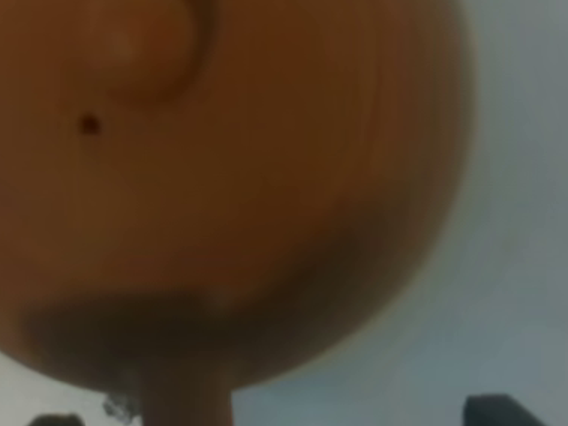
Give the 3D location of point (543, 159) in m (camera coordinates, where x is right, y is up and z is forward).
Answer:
(0.049, 0.010, 0.179)

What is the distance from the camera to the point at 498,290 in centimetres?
17.8

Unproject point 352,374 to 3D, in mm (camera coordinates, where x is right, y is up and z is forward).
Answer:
(13, -31, 177)

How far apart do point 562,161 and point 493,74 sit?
2.1cm

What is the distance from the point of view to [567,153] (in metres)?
0.18

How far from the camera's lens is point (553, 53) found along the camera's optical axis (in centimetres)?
17.9

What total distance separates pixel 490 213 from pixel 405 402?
0.131ft

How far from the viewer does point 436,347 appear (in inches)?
6.99

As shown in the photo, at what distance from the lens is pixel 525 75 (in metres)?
0.18

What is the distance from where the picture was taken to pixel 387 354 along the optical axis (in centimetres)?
17.7

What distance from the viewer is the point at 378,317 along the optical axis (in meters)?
0.17

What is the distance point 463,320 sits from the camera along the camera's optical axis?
178 mm

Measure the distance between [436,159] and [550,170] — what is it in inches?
0.92

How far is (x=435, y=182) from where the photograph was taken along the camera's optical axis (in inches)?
6.79

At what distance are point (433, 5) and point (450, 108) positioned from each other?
0.02 m

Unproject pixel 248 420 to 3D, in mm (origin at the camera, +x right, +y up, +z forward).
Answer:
(-7, -40, 176)
